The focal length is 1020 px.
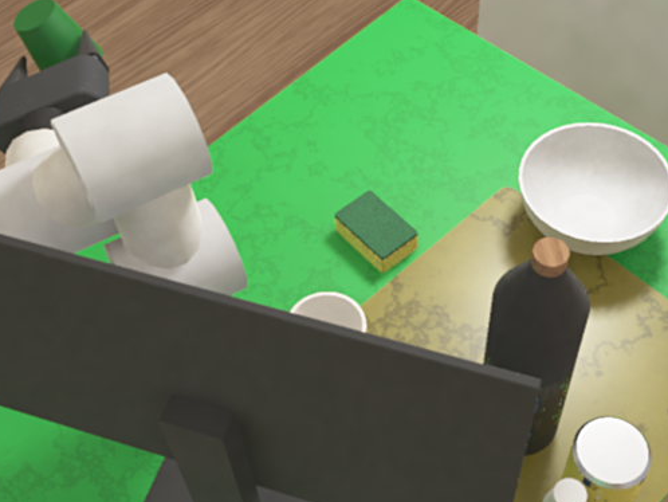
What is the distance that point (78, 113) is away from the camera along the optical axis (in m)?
0.871

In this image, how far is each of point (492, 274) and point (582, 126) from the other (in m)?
0.216

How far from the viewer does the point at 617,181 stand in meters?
1.256

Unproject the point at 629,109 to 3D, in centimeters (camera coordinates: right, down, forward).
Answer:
(47.4, -22.7, 160.9)

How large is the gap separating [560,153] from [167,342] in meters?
0.671

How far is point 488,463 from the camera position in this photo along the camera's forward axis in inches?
28.98

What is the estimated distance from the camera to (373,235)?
121.2cm

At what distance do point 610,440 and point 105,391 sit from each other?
0.468 meters

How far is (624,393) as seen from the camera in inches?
43.59

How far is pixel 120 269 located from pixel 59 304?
0.301 ft

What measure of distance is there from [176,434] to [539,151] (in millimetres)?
622

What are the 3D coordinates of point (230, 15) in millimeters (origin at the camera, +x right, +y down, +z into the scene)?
(-288, -652, 2816)

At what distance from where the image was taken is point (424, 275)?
3.976 ft

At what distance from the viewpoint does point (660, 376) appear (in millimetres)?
1117

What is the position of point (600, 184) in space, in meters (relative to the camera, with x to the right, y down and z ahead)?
(0.334, -0.083, 1.265)

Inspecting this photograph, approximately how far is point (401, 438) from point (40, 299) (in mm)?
288

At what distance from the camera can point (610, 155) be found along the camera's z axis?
1.253 meters

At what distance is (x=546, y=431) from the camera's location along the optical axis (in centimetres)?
103.7
